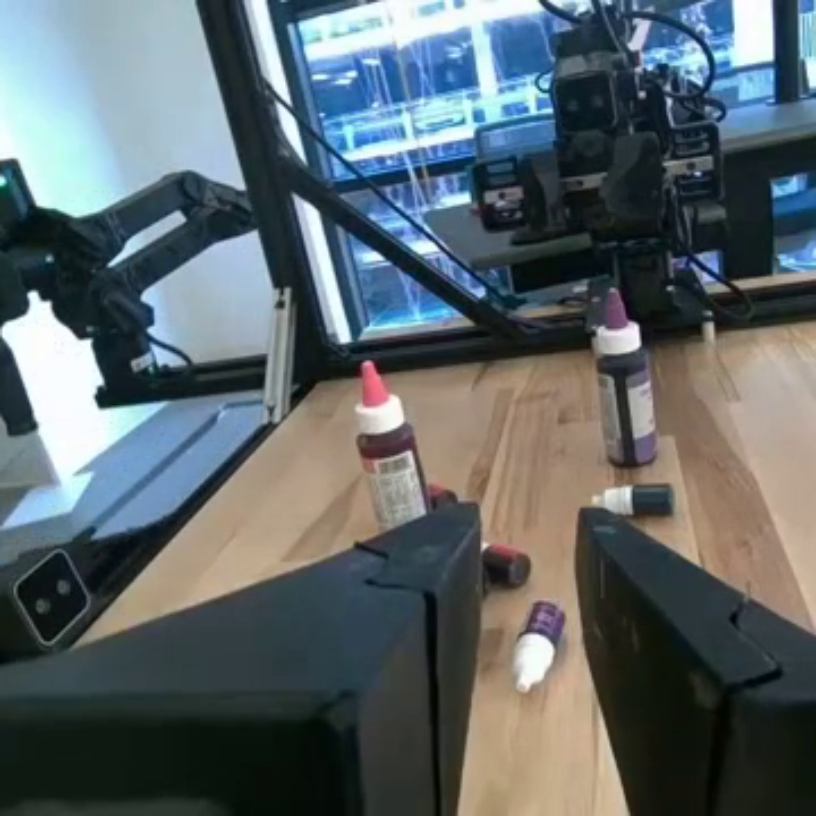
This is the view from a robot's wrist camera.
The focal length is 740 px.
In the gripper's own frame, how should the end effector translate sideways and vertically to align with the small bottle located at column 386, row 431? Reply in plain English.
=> To line the gripper up with the small bottle located at column 386, row 431 in its own frame, it should move 0.059 m left and 0.103 m down.
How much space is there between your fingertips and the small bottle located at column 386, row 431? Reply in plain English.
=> Distance from the claw tips to the small bottle located at column 386, row 431 is estimated at 0.319 m.
